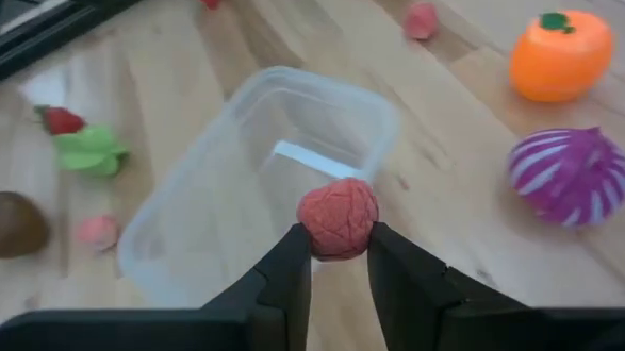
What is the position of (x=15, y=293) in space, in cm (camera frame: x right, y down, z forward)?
(-25.5, 10.1, 28.9)

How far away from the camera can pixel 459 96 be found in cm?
26.1

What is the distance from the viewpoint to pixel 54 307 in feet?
0.887

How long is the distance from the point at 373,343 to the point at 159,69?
0.359m

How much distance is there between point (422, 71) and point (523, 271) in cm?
16.7

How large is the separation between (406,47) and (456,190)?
142 mm

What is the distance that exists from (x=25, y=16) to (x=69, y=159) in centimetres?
44.6

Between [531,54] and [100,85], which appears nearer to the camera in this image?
[531,54]

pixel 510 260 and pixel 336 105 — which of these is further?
pixel 336 105

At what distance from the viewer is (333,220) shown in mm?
98

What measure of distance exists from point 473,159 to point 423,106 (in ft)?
0.187

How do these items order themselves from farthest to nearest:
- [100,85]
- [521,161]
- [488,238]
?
1. [100,85]
2. [488,238]
3. [521,161]

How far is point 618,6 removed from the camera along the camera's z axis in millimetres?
260

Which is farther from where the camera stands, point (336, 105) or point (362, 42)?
point (362, 42)

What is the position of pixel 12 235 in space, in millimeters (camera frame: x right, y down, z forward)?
(-249, 50, 279)

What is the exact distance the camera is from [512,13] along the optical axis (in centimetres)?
28.6

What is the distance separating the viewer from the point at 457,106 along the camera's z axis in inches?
10.12

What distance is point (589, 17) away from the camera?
208 millimetres

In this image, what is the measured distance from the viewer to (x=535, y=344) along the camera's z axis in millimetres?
38

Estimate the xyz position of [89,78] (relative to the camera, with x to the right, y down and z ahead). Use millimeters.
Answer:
(-279, -122, 425)

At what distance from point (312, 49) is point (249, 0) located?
0.445 feet

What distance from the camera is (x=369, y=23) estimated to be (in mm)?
328

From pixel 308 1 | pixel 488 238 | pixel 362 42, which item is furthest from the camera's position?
pixel 308 1
